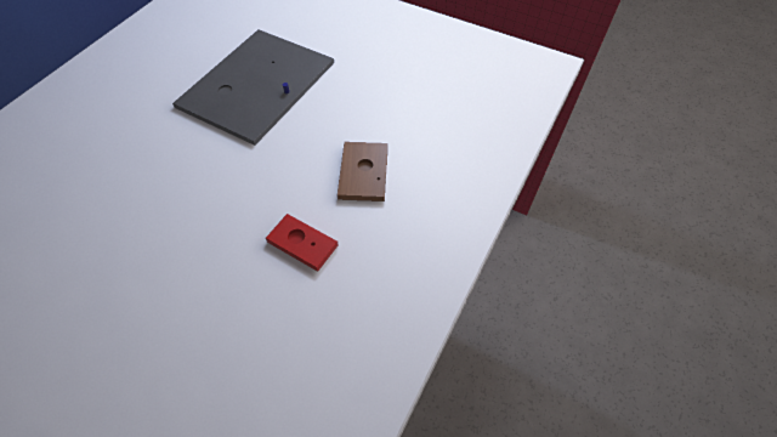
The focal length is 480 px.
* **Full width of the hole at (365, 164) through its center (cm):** 2.0 centimetres
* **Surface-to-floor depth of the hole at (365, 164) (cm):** 0.6 centimetres
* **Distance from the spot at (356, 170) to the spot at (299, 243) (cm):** 12.0 centimetres
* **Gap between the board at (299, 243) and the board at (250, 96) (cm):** 12.6 centimetres
